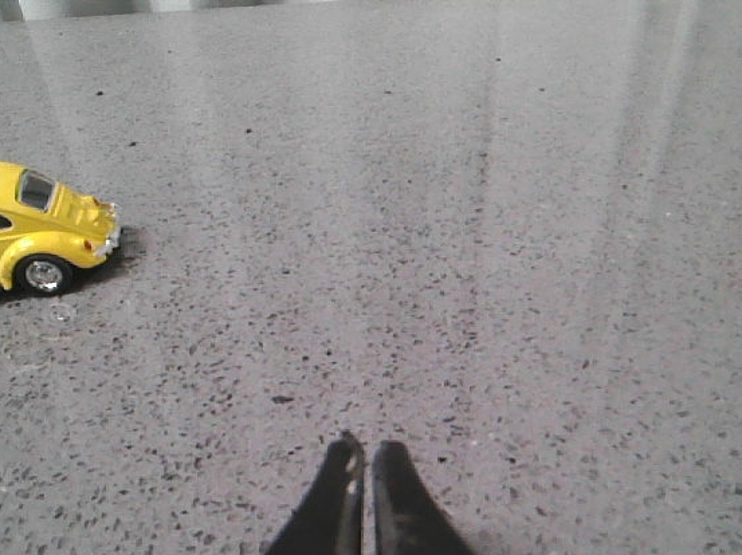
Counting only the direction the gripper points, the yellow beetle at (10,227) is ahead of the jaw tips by 12cm.
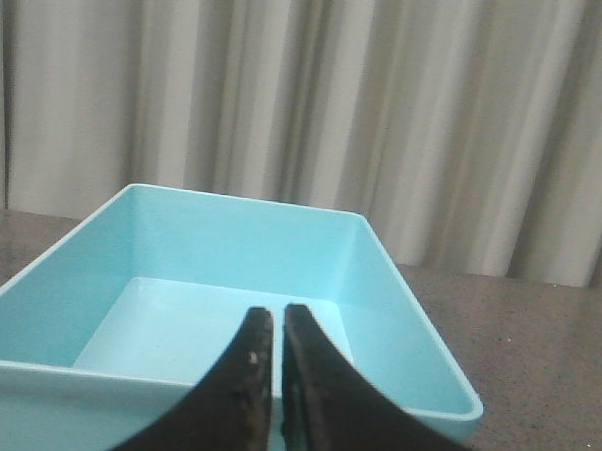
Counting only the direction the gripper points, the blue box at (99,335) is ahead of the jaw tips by 25cm.
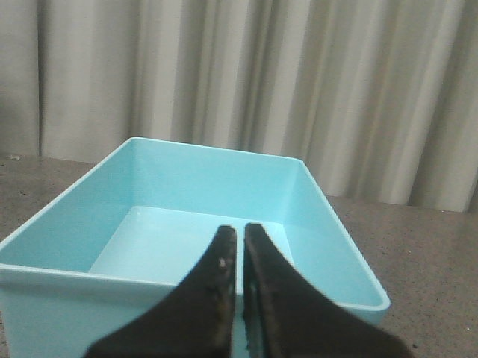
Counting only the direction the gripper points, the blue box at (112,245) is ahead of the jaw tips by 26cm.
